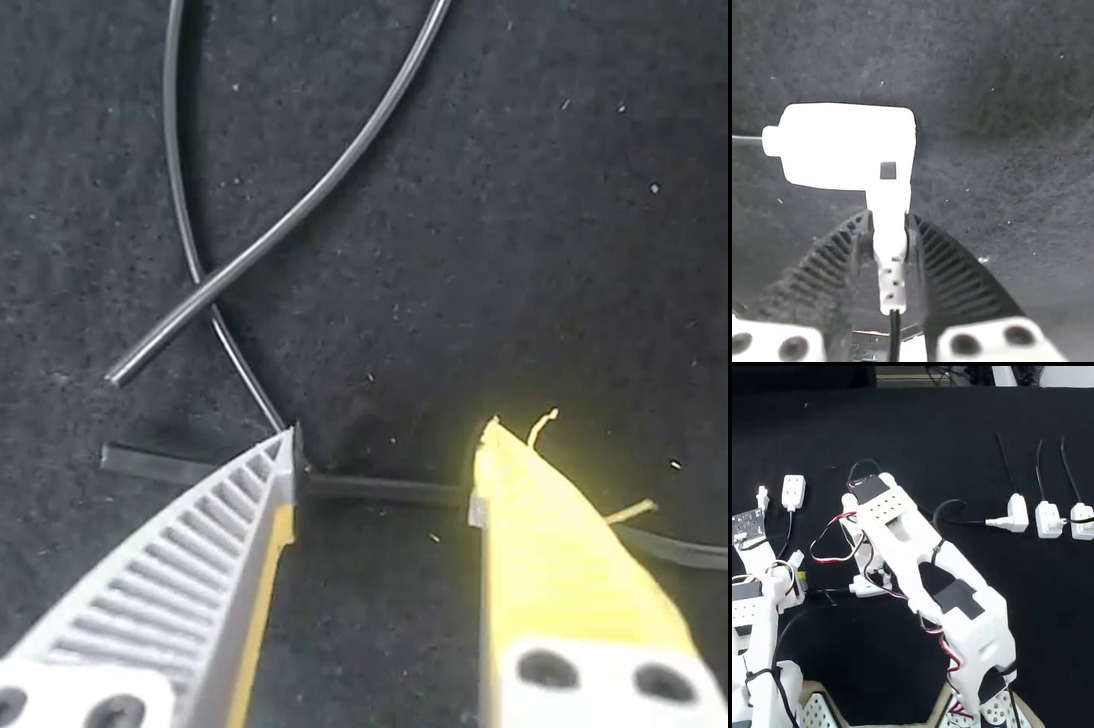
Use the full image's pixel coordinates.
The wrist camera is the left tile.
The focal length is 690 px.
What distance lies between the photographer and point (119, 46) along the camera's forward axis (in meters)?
0.136

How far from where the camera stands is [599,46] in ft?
0.459

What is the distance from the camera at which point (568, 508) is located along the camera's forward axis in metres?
0.099

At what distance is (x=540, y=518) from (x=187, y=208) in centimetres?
9.0

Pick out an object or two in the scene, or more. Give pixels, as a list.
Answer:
- thin black cable (372, 489)

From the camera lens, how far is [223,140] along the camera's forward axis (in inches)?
5.46

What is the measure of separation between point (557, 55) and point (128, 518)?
129 mm

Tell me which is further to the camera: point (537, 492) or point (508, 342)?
point (508, 342)

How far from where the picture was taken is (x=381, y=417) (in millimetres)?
144

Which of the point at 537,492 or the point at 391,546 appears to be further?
the point at 391,546

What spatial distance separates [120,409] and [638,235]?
113 mm

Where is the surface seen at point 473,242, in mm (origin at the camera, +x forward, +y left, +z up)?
(142, -23, 25)

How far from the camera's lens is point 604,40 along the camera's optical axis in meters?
0.140

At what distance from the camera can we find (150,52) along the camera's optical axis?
0.448ft

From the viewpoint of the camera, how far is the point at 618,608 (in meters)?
0.081

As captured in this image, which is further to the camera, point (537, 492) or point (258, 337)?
point (258, 337)

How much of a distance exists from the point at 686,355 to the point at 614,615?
0.271 feet

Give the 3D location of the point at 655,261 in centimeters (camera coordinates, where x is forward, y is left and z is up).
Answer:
(14.4, -6.1, 2.1)
